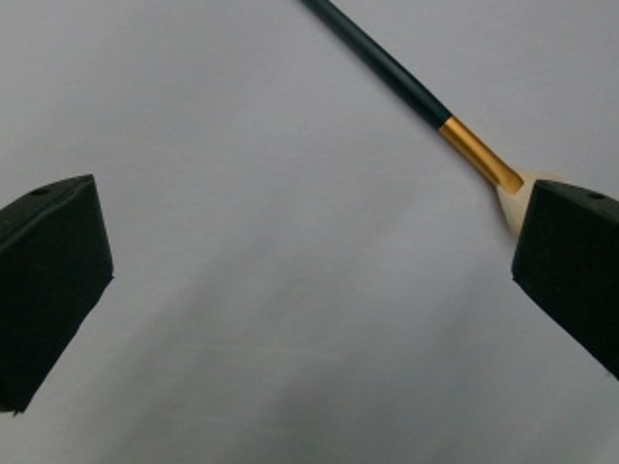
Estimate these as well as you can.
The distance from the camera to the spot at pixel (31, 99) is 6.1 in.
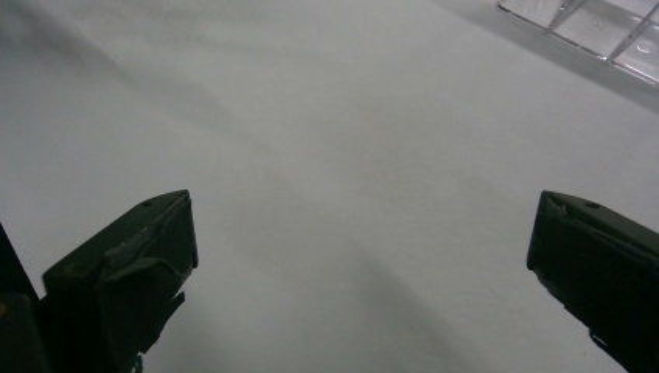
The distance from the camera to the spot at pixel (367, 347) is 5.7 in.
